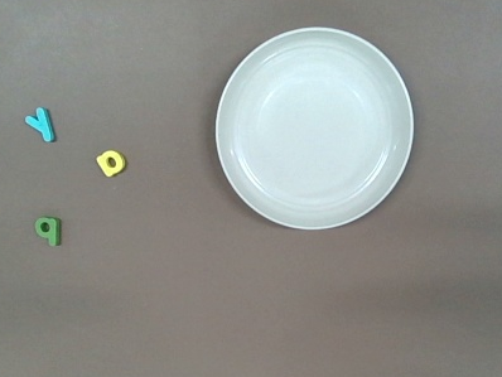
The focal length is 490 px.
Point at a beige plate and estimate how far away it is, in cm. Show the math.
Location: (314, 129)
Endpoints: (314, 28), (314, 230)
Apparent span = 230 - 28 = 202 px
Actual span ≈ 20.0 cm
Depth = focal length × actual span / apparent span = 490 × 20.0 / 202 = 48.5 cm
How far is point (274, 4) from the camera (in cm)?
47.7
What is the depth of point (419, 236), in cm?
54.1
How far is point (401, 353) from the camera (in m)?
0.584
